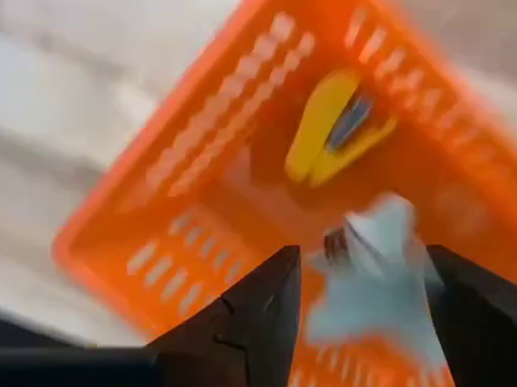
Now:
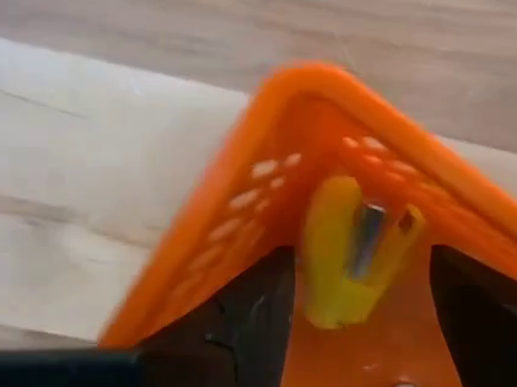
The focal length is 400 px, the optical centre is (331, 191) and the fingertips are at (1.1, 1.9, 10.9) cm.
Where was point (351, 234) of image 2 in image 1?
[339, 119]
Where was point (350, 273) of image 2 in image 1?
[329, 147]
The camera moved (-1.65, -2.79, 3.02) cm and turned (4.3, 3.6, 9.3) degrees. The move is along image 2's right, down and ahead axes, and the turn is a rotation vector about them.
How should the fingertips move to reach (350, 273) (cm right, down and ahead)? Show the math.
In image 1: (329, 147)
Lens distortion: small
With the camera's turn undone = (329, 147) rotated by (-4.3, -3.6, -9.3) degrees = (299, 180)
Shift in y = 180 - 273 = -93 px
Pixels from centre = 180 - 191 = -11 px
Depth = (focal length * move down - pixels from centre * move ahead) / shift = (400 * (-2.79) - (-11) * 3.02) / (-93) = (-1116 - (-33.22)) / (-93) = -1082.78 / (-93) = 11.6 cm
Right of the camera = (x - centre x) * depth / focal length = (350 - 331) * 11.6 / 400 = 0.6 cm
Down from the camera = (y - centre y) * depth / focal length = (273 - 191) * 11.6 / 400 = 2.4 cm
From the fingertips = (right, down, depth) - fingertips = (0.6, 2.4, 11.6) - (1.1, 1.9, 10.9) = (-0.5, 0.5, 0.7) cm
Between the fingers? maybe
